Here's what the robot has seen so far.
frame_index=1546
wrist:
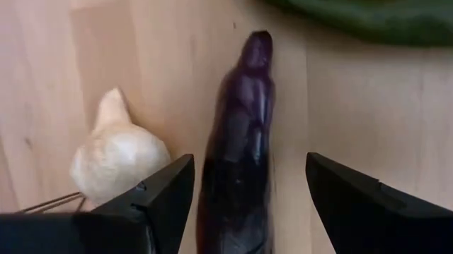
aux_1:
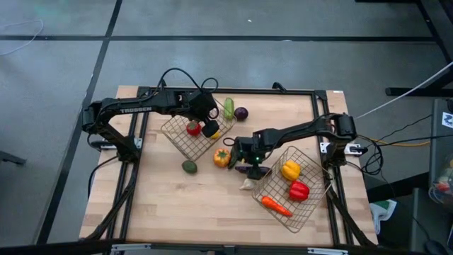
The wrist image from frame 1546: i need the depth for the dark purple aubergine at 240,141 roughly 3.9 in
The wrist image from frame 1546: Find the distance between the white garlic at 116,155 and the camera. roughly 4.1 in
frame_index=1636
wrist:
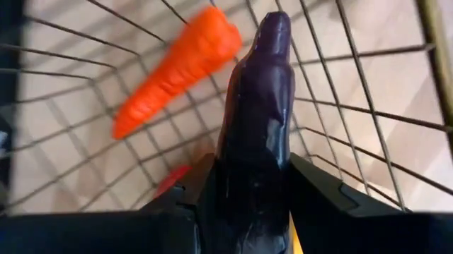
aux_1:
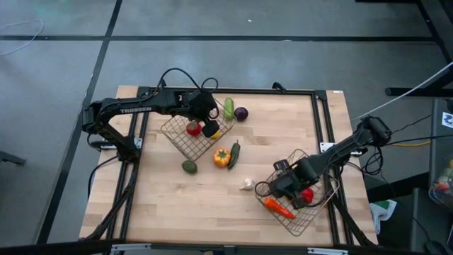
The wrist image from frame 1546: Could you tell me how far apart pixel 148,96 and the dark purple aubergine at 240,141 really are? roughly 2.8 in
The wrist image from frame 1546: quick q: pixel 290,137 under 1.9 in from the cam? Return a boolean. false
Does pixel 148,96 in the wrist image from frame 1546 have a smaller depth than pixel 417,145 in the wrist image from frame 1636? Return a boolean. true
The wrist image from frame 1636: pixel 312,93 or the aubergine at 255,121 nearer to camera the aubergine at 255,121
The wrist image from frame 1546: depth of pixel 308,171 roughly 4.1 in
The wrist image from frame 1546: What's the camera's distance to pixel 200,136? roughly 5.2 in
